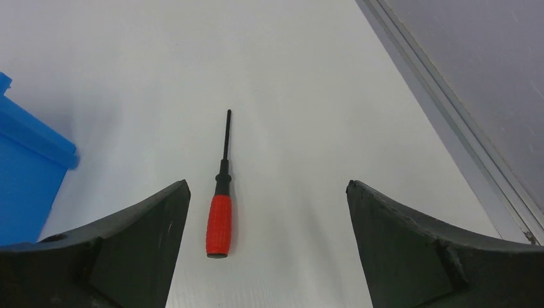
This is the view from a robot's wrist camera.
Measured left/right from the fingertips, the blue bin at (26, 186) sits 0.229 m to the left.
Measured left/right from the fingertips, the screwdriver at (223, 184) sits 0.046 m to the left.
Looking down the gripper's axis, the fingertips are behind the screwdriver at (223, 184) by 0.069 m.
Ignoring sideways offset, the blue bin at (26, 186) is ahead of the fingertips along the tool axis by 0.059 m.
